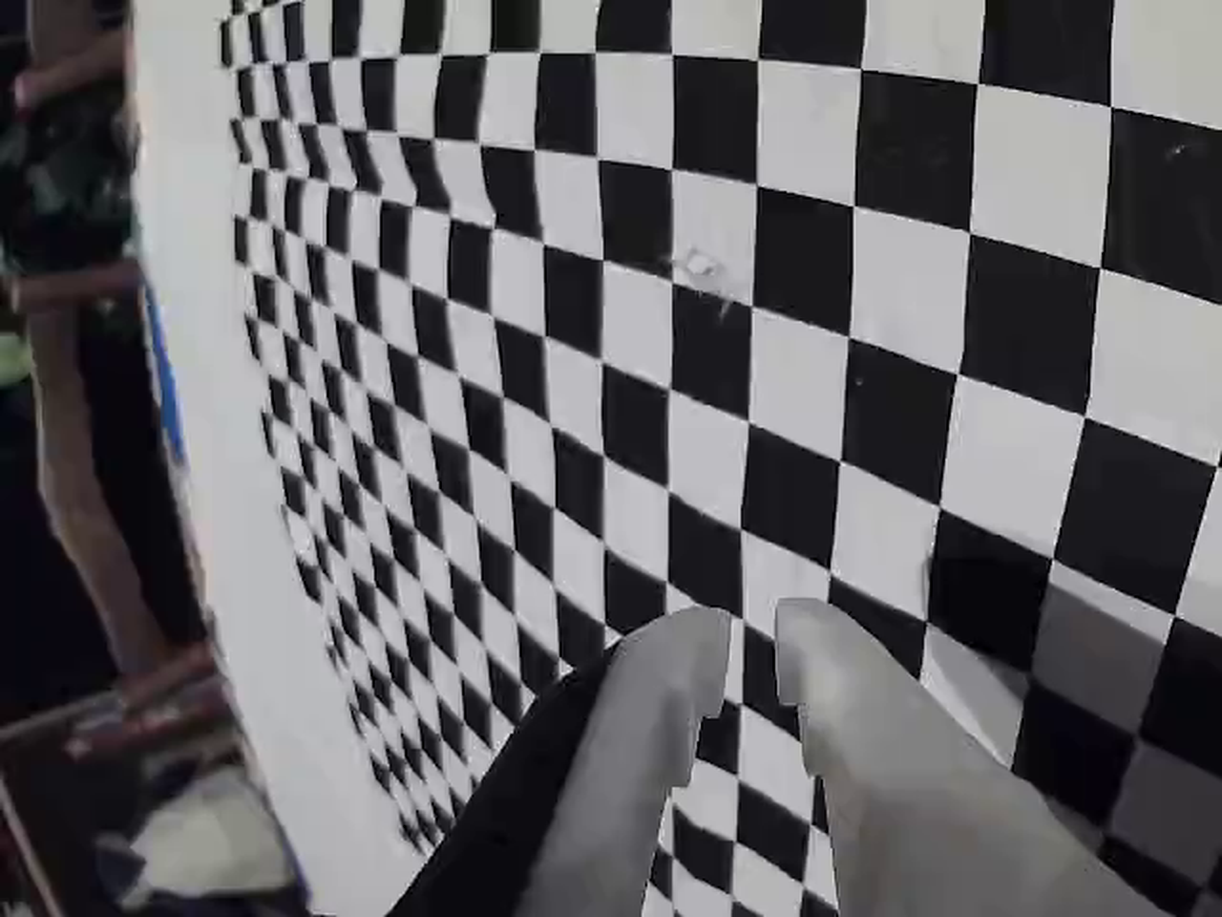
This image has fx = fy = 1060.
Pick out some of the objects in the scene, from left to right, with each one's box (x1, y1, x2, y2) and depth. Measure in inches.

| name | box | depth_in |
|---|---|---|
| wooden frame | [27, 0, 166, 676] | 28.8 |
| white cloth | [122, 768, 294, 909] | 50.0 |
| blue object | [145, 285, 185, 466] | 22.2 |

